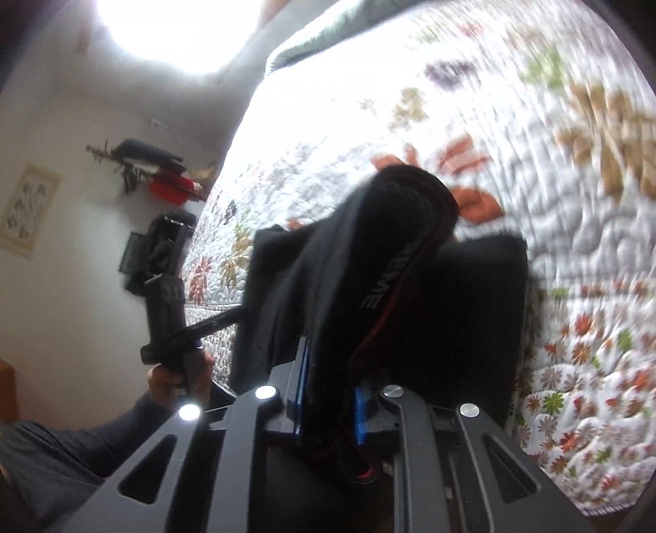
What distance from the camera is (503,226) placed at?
135 millimetres

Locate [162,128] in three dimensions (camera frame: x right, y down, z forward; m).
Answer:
(-1.867, -1.705, 2.002)

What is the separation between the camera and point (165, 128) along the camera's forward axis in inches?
80.11

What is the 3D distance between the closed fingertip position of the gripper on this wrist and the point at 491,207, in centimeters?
14.2

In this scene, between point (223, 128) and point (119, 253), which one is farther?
point (223, 128)

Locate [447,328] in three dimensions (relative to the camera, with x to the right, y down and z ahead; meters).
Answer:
(0.069, 0.028, 0.131)

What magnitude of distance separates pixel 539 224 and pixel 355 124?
28.5 centimetres

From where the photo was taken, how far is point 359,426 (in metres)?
0.068

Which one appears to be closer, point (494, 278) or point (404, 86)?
point (494, 278)

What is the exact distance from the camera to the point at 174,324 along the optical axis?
29.1 cm

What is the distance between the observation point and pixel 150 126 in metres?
1.892

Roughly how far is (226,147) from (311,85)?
2497 mm

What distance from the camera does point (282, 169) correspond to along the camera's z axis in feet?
1.487

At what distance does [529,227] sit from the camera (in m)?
0.120

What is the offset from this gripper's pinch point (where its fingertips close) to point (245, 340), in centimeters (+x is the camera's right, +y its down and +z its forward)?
(-10.0, 3.7, 15.6)

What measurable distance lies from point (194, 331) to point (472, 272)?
27.1 cm

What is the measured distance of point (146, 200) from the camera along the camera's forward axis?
1.961 metres

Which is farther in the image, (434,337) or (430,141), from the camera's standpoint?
(430,141)

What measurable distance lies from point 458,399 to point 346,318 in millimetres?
91

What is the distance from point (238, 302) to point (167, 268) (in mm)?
1826

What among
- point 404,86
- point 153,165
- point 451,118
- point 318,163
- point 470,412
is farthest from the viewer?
point 153,165

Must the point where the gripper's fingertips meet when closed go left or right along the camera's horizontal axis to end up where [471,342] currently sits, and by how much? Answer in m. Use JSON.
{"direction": "right", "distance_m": 0.079}

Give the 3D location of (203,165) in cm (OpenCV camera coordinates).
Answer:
(-143.6, -130.4, 243.7)

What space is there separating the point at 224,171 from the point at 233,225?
60.6 cm

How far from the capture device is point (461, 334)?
126mm

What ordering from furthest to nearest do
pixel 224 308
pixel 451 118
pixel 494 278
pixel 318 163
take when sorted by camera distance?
pixel 224 308
pixel 318 163
pixel 451 118
pixel 494 278

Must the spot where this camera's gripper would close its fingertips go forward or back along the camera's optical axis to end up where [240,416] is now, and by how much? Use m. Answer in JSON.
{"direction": "back", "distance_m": 0.064}
